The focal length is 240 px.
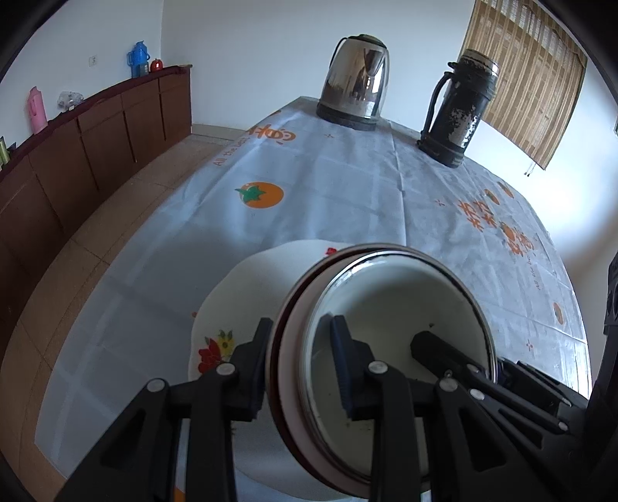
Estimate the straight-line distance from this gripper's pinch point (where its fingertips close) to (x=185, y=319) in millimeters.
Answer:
101

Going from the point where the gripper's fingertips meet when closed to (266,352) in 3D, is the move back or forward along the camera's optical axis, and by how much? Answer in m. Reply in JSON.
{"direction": "back", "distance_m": 0.048}

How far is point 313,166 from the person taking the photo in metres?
0.333

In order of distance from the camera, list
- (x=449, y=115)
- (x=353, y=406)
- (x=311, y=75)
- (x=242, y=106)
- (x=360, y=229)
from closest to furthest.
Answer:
(x=353, y=406)
(x=360, y=229)
(x=449, y=115)
(x=311, y=75)
(x=242, y=106)

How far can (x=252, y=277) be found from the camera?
0.154 metres

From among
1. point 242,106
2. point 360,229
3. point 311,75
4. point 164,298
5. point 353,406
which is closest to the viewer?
point 353,406

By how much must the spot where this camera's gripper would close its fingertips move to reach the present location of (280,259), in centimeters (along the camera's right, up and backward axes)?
(-1.5, 3.8, -3.7)

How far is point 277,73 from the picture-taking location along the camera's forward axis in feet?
4.680

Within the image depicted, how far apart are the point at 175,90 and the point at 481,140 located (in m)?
2.619

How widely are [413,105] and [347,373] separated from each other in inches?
75.60

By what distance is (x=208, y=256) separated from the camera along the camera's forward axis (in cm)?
20.8

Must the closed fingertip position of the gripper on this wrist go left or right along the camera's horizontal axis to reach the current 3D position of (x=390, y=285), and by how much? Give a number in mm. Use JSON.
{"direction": "right", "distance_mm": 47}

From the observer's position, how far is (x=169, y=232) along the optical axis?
216 millimetres

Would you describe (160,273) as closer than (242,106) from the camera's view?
Yes

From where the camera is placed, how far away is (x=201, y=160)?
172.1 cm

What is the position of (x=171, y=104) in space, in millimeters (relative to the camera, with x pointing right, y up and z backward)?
(-1167, 1425, -1512)

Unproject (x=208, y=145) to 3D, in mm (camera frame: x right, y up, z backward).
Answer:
(-873, 1105, -1883)

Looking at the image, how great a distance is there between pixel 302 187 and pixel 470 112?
468 mm

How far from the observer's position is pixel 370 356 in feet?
0.279

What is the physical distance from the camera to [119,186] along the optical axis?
4.577 ft

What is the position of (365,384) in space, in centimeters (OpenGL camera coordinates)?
(2.2, -4.2, -7.2)

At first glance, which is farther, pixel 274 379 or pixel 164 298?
pixel 164 298

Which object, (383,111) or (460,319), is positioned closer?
(460,319)

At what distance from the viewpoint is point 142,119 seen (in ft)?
4.256

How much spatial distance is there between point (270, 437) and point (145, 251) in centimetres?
19.9

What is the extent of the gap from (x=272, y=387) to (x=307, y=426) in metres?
0.019

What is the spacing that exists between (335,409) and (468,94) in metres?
0.626
